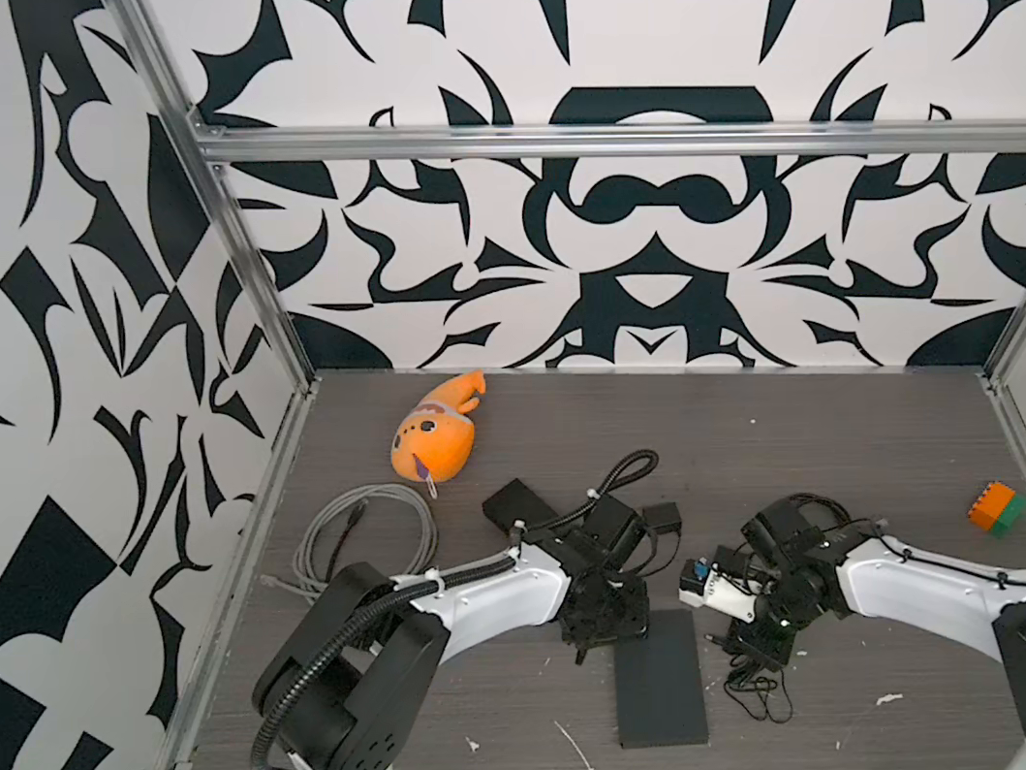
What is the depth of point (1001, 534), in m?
1.032
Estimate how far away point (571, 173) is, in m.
1.018
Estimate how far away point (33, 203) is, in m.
0.713
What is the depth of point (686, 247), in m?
1.115
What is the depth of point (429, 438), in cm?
103.6
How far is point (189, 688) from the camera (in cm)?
94.5
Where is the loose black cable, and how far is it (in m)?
(359, 505), 1.052 m
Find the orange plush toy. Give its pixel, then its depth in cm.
(433, 446), 103.5 cm
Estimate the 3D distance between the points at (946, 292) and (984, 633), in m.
0.785
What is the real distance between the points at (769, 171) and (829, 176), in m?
0.085
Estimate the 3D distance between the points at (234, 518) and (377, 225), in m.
0.482
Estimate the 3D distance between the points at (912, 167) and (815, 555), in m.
0.621
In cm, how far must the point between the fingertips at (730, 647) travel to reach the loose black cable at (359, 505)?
55.3
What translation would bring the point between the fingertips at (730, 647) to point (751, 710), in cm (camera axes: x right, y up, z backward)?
1.8, -6.1, 4.9
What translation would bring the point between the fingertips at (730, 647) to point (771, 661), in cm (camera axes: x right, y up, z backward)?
3.1, 1.2, 10.4
